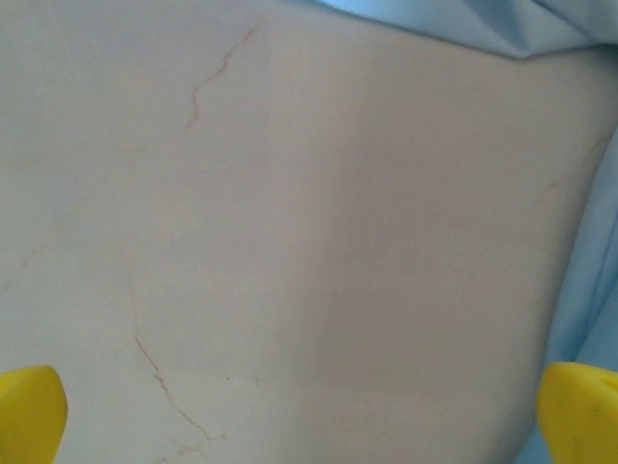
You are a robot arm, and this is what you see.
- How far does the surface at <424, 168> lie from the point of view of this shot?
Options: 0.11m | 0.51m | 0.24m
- 0.24m
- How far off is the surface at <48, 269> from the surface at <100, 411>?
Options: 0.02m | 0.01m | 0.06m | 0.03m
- 0.06m
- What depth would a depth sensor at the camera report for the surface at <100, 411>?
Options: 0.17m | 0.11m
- 0.17m
